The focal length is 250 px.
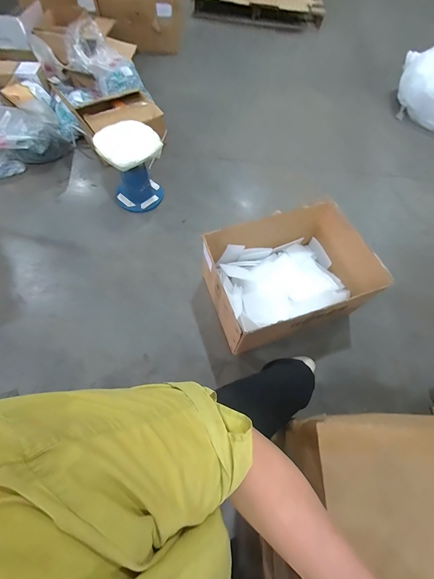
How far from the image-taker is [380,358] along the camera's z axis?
37.78 inches

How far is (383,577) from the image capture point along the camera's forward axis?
0.270m

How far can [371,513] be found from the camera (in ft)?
0.992

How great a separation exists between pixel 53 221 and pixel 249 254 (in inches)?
38.78

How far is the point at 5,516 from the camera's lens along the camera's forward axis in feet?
0.333

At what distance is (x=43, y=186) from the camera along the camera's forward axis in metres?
1.316

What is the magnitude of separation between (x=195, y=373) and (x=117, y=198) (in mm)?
930

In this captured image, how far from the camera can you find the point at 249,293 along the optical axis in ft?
3.217

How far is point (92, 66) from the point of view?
56.64 inches

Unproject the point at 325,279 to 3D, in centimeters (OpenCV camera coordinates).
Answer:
(43.4, -3.8, 100.4)

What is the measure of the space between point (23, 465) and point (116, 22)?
2.869 metres

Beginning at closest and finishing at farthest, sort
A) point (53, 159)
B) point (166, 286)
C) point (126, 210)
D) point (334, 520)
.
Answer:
point (334, 520)
point (166, 286)
point (126, 210)
point (53, 159)

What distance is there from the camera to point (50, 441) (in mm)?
127

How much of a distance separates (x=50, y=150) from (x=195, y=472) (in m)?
1.687

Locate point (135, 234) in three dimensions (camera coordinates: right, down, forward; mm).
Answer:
(-391, -262, 1204)

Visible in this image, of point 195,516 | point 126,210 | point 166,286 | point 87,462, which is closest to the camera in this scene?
point 87,462

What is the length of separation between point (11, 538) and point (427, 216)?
1878mm

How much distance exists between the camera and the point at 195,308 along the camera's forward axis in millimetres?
1021

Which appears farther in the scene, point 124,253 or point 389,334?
point 124,253

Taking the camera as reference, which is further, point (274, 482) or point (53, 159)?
point (53, 159)

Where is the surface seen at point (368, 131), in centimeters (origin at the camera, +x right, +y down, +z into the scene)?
(112.4, -116.6, 186.0)

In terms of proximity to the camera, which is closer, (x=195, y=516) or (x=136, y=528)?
(x=136, y=528)

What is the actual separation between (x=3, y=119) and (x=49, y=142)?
0.211 metres
